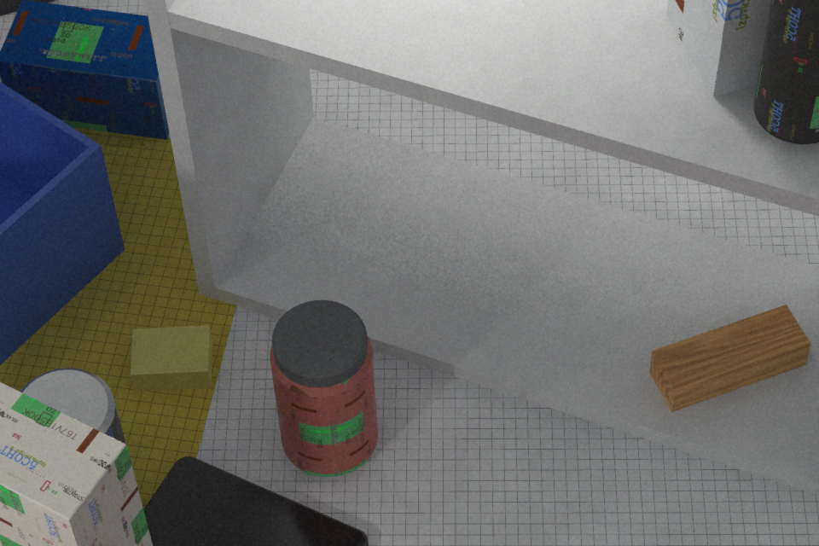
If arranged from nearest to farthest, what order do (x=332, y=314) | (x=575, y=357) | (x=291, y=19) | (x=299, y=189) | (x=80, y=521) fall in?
1. (x=80, y=521)
2. (x=291, y=19)
3. (x=332, y=314)
4. (x=575, y=357)
5. (x=299, y=189)

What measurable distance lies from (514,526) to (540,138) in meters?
0.344

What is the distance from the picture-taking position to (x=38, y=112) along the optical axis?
141.7 cm

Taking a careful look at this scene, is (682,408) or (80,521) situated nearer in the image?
(80,521)

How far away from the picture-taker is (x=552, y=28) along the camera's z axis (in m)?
1.207

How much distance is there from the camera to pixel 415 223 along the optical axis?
4.863ft

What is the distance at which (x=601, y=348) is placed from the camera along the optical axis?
4.630ft

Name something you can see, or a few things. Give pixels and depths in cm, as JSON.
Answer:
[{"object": "jar", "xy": [324, 388], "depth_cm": 128.4}, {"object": "box", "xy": [86, 67], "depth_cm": 151.1}]

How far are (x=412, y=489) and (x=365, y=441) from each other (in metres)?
0.048

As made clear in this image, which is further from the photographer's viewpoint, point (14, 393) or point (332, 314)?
point (332, 314)

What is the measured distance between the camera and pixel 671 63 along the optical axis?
118.7 centimetres

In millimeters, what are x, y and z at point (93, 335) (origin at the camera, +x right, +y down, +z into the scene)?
(-229, 45, 1446)

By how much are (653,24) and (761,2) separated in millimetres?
102

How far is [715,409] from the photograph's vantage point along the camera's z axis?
54.26 inches

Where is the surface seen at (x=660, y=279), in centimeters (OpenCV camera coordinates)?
(18.2, 0.5, 144.6)

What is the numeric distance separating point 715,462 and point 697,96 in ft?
1.016

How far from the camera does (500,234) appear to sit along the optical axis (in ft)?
4.838

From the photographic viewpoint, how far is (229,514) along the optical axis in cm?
134.5
